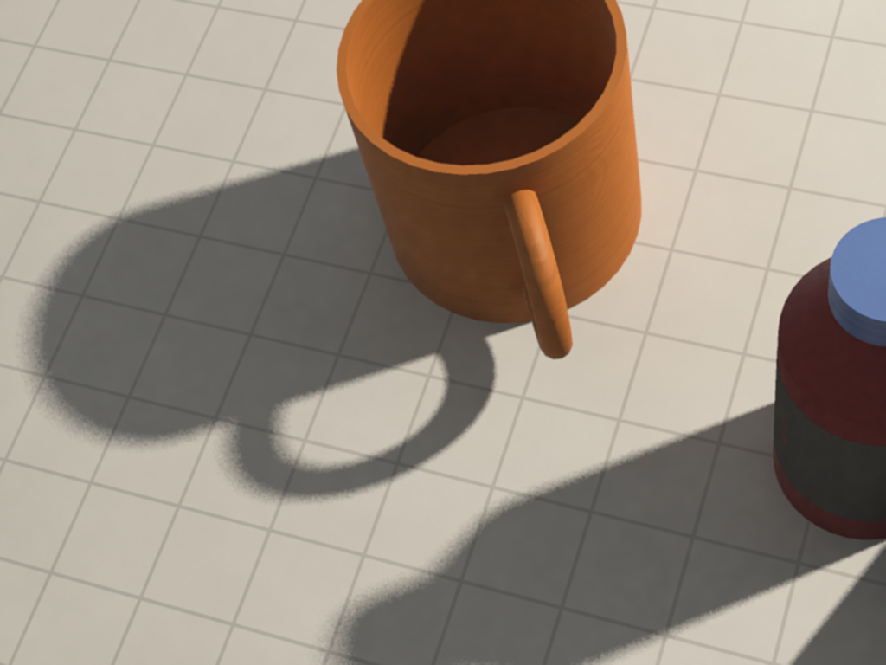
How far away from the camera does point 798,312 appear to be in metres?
0.452

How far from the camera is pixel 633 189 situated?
54.8 cm

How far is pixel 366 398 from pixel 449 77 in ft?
0.368

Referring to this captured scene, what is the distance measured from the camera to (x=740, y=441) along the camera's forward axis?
1.742ft

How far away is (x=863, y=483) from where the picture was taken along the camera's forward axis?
0.474 meters

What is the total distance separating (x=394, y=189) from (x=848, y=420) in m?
0.152

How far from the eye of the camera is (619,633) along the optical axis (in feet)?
1.666

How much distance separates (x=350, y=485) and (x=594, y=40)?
16.0 cm

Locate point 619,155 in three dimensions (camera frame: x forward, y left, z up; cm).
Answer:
(51.8, -5.3, 5.3)

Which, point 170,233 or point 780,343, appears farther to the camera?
point 170,233

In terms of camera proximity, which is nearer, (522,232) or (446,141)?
(522,232)

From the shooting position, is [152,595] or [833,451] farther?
[152,595]

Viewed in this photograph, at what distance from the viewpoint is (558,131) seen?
23.27 inches

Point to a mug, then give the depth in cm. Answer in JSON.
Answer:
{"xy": [492, 112], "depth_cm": 59.9}

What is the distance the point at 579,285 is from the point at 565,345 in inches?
2.07

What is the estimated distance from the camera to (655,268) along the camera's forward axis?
56.4cm

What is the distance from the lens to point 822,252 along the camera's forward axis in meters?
0.558

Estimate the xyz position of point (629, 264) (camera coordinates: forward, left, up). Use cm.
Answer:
(56.7, -6.2, 2.2)
